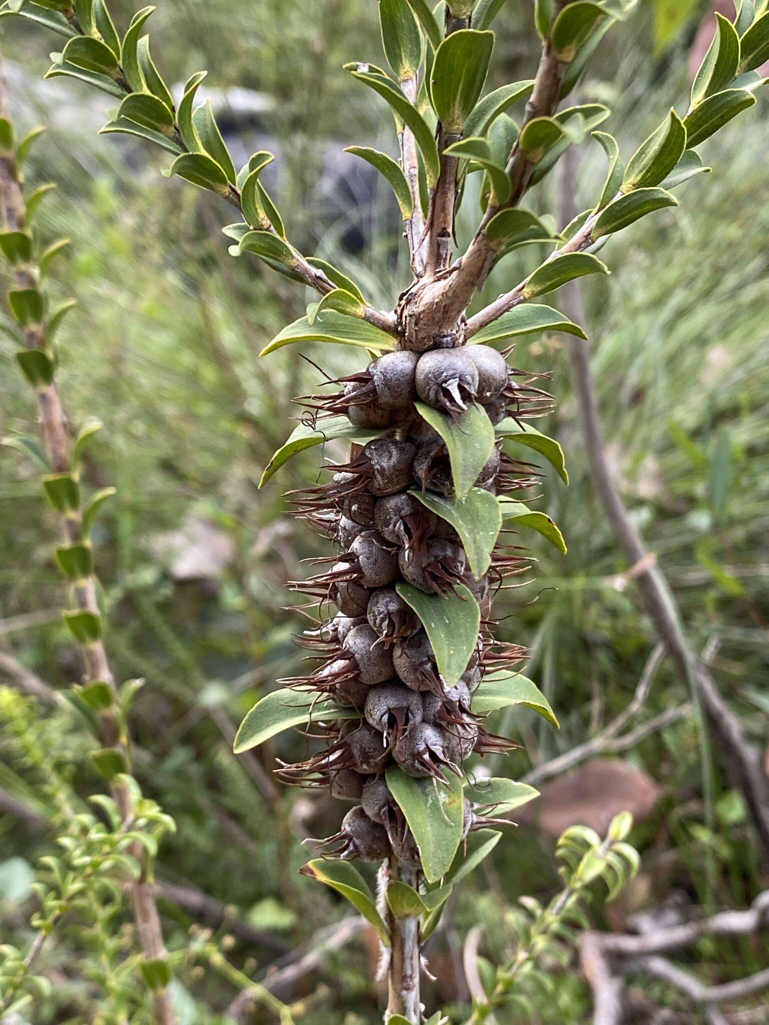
Of the cluster of woody seed capsule at (369, 594) and the spot at pixel (561, 2), the more remote from the camera is the cluster of woody seed capsule at (369, 594).
The spot at pixel (390, 380) sits 0.114m from the camera.
A straight line from the grey seed capsule at (369, 655) to the small young leaf at (333, 333) would be 0.037m long.
Seen from the camera, the small young leaf at (333, 333) lies at a depth of 0.117m.
